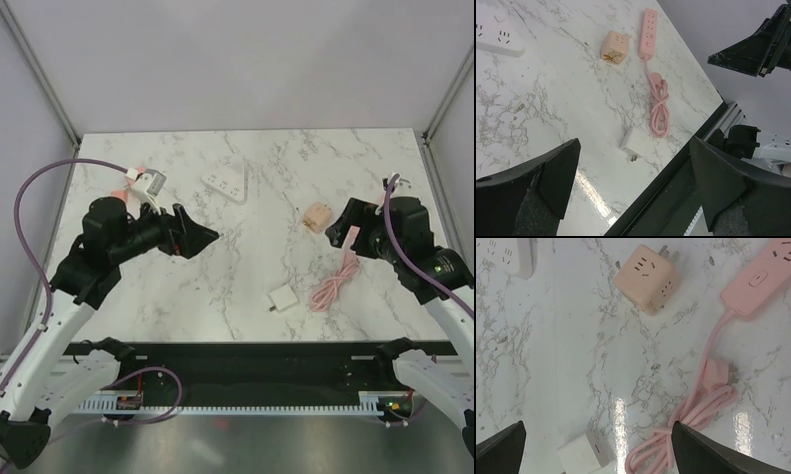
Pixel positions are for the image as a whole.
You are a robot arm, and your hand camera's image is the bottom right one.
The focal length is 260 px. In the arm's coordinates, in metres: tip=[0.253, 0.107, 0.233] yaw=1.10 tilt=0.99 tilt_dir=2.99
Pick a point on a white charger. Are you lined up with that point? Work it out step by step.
White charger: at (583, 456)
Spot straight below the gripper: (668, 415)
Error right in the image ≈ -0.112 m
Error up in the image ≈ -0.058 m
Image right, in the arm's axes = (cos(yaw), sin(yaw)) = (cos(1.10), sin(1.10)) = (0.454, 0.891)
Image up, in the arm's axes = (-sin(yaw), cos(yaw)) = (-0.891, 0.454)
Move = error right × image right + error up × image up = -0.112 × (0.454, 0.891) + (-0.058) × (-0.891, 0.454) = (0.001, -0.126) m
Goal = tip + move = (0.253, 0.107) + (0.001, -0.126) = (0.254, -0.019) m
Distance to move = √(0.001² + (-0.126)²) = 0.126 m
Lined up (within 0.02 m)? 0.126 ≥ 0.02, so no
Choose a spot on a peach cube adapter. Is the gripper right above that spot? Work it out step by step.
Peach cube adapter: at (649, 278)
Spot straight below the gripper: (668, 415)
Error right in the image ≈ -0.008 m
Error up in the image ≈ 0.162 m
Image right, in the arm's axes = (cos(yaw), sin(yaw)) = (cos(1.10), sin(1.10)) = (0.454, 0.891)
Image up, in the arm's axes = (-sin(yaw), cos(yaw)) = (-0.891, 0.454)
Move = error right × image right + error up × image up = -0.008 × (0.454, 0.891) + 0.162 × (-0.891, 0.454) = (-0.148, 0.066) m
Goal = tip + move = (0.253, 0.107) + (-0.148, 0.066) = (0.105, 0.173) m
Distance to move = √((-0.148)² + 0.066²) = 0.162 m
Lined up (within 0.02 m)? 0.162 ≥ 0.02, so no
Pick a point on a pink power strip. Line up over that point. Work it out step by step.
Pink power strip: at (769, 274)
Spot straight below the gripper: (668, 415)
Error right in the image ≈ 0.116 m
Error up in the image ≈ 0.153 m
Image right, in the arm's axes = (cos(yaw), sin(yaw)) = (cos(1.10), sin(1.10)) = (0.454, 0.891)
Image up, in the arm's axes = (-sin(yaw), cos(yaw)) = (-0.891, 0.454)
Move = error right × image right + error up × image up = 0.116 × (0.454, 0.891) + 0.153 × (-0.891, 0.454) = (-0.084, 0.173) m
Goal = tip + move = (0.253, 0.107) + (-0.084, 0.173) = (0.169, 0.280) m
Distance to move = √((-0.084)² + 0.173²) = 0.192 m
Lined up to begin with (within 0.02 m)? 0.192 ≥ 0.02, so no
